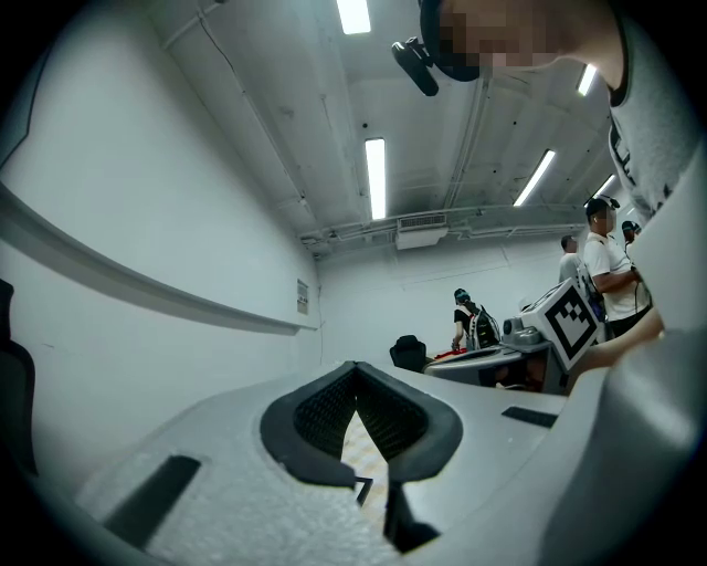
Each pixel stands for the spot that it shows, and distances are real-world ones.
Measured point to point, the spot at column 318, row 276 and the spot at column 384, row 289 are 131 centimetres apart.
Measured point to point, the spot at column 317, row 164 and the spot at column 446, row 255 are 273 centimetres apart.
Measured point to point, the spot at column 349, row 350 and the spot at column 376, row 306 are 91 centimetres apart.
